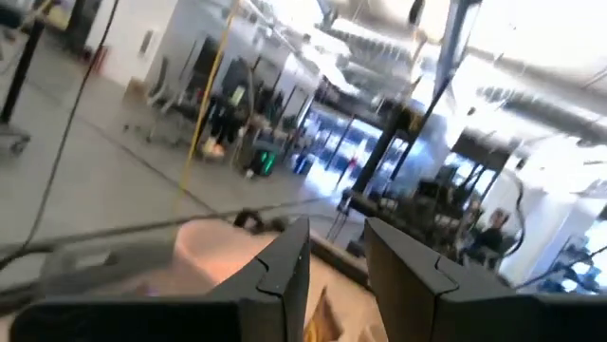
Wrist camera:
Between the point at (424, 131) and the point at (191, 66), the one that comes first in depth is the point at (424, 131).
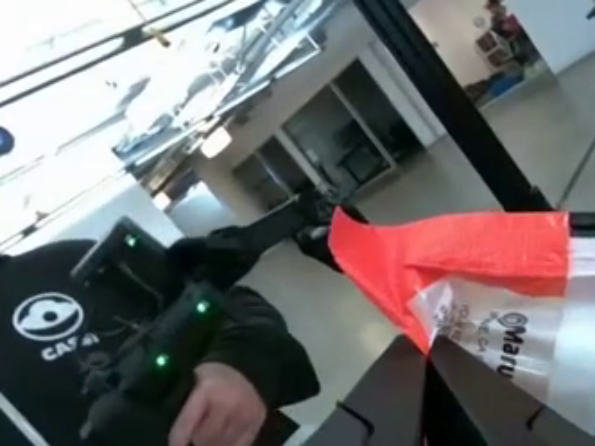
Between the point at (481, 409) and the point at (187, 92), the one that comes first in depth is the point at (481, 409).
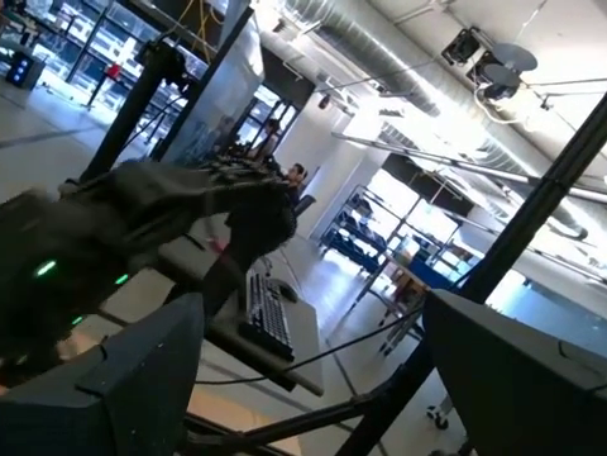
Between the point at (195, 255) and the point at (459, 93), the one that comes first in depth is the point at (195, 255).
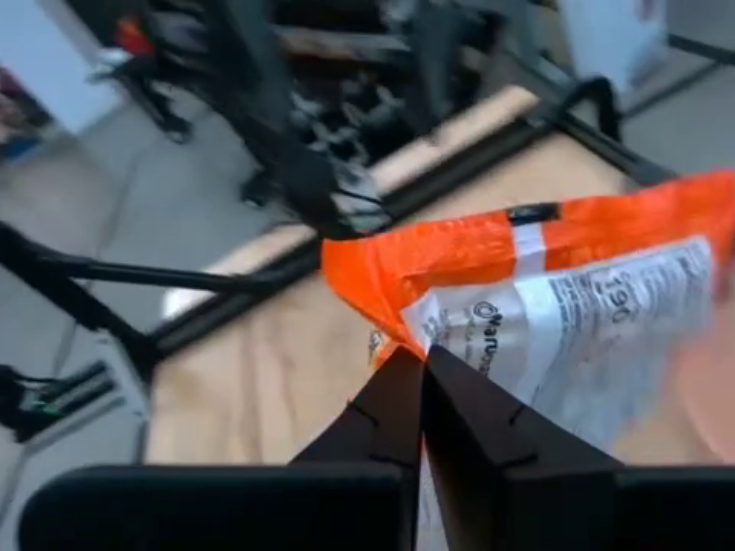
Between the point at (277, 406) and the point at (202, 250), the one that comes first in depth is the point at (277, 406).
